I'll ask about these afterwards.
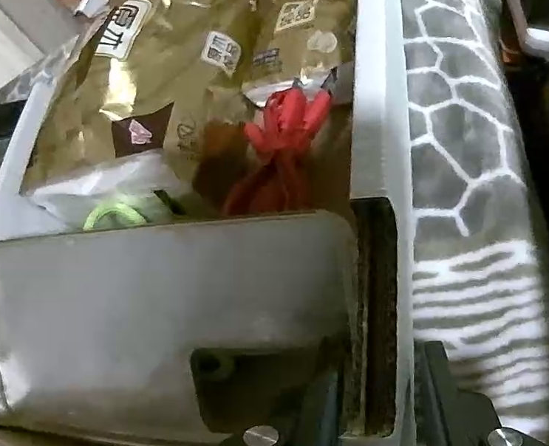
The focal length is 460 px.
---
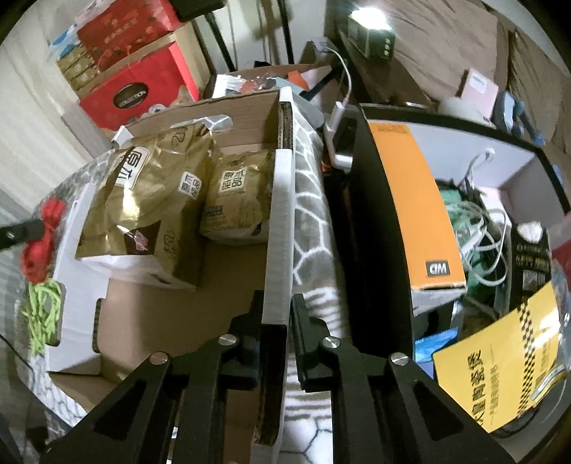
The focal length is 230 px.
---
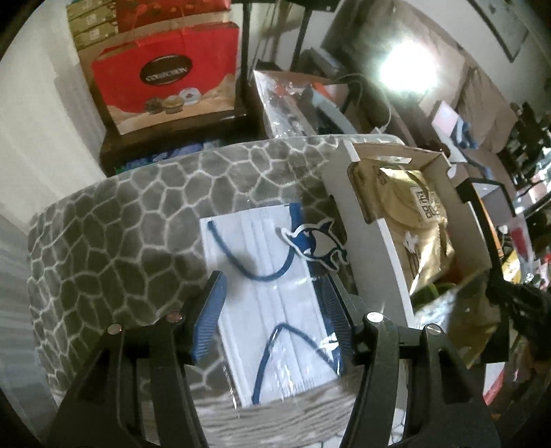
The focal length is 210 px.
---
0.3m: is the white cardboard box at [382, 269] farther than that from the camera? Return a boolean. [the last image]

false

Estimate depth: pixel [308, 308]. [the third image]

0.172m

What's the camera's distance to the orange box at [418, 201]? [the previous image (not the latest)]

0.117m

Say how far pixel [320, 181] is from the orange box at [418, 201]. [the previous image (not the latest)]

0.107m

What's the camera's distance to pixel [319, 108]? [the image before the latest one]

0.517m

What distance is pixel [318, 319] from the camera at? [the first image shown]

0.115m

